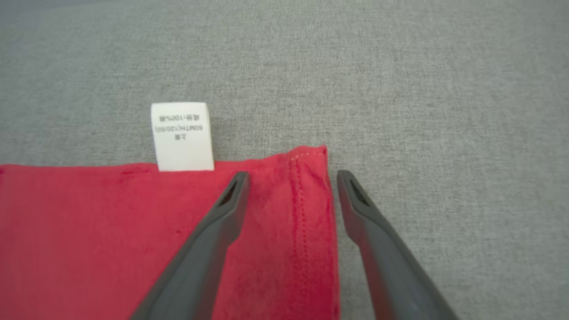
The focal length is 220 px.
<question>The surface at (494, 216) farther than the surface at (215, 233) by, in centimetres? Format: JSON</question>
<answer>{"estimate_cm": 3.2}</answer>
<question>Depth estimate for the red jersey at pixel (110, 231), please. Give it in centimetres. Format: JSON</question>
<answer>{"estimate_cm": 10.2}</answer>
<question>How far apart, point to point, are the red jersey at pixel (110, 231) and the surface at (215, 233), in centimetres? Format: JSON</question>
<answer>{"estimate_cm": 6.8}</answer>
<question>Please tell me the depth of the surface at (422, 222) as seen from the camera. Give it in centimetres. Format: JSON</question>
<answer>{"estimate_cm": 10.4}</answer>
